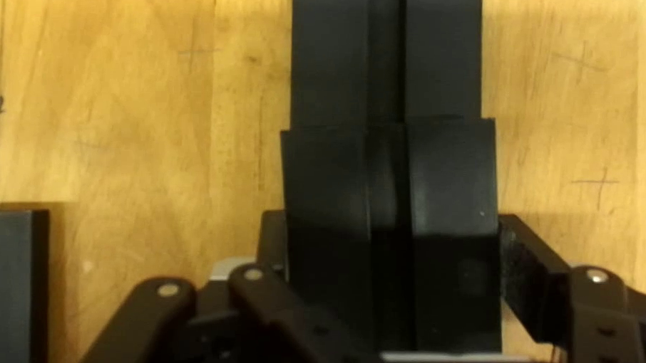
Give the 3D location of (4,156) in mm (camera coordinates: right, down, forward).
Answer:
(-113, -9, 179)

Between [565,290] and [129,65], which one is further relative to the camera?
[129,65]

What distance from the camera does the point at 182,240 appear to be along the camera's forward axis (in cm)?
18.3

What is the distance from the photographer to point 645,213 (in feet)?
0.639

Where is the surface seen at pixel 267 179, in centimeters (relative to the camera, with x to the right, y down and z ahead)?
(-2.0, -0.1, 18.6)

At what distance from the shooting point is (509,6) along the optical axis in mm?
192

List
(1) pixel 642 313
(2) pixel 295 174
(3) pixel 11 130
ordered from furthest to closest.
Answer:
(3) pixel 11 130 > (2) pixel 295 174 > (1) pixel 642 313

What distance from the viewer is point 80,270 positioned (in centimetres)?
18.1

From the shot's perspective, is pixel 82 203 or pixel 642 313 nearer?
pixel 642 313

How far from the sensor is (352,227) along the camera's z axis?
0.152 meters

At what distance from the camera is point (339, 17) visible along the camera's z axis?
164 millimetres

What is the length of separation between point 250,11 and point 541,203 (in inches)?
4.93

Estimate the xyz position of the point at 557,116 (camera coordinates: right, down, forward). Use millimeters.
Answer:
(84, -24, 193)

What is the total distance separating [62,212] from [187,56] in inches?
2.80

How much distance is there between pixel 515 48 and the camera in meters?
0.192

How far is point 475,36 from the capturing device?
166 mm

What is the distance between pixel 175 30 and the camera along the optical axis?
184mm

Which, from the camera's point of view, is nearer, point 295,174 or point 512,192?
point 295,174

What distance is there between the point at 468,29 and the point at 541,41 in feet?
0.140

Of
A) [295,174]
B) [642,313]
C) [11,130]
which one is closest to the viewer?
[642,313]

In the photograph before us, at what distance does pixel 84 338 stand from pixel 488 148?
0.488 ft

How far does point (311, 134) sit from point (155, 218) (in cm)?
7.0

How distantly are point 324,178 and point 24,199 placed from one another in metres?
0.110
